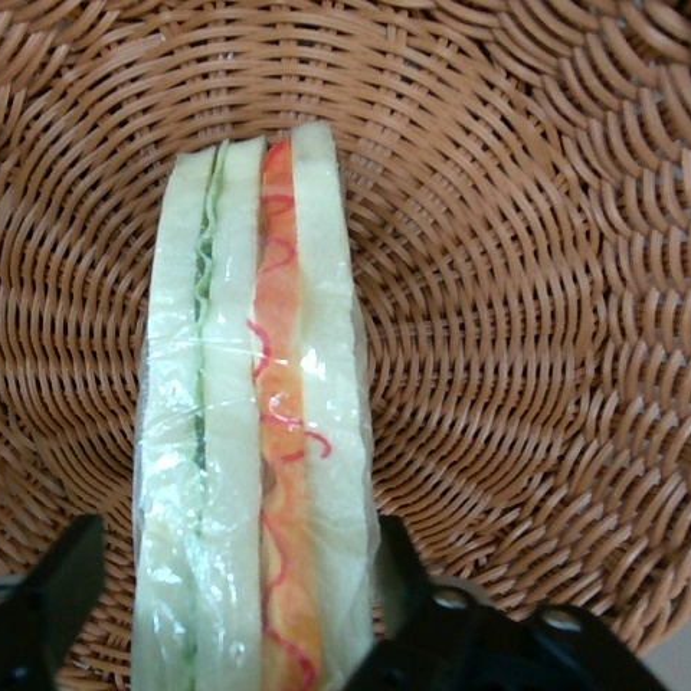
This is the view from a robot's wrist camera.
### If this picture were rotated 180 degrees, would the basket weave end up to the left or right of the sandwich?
left

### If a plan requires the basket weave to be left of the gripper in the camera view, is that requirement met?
no

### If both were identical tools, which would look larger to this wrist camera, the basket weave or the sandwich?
the sandwich

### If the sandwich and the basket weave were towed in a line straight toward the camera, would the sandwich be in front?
yes

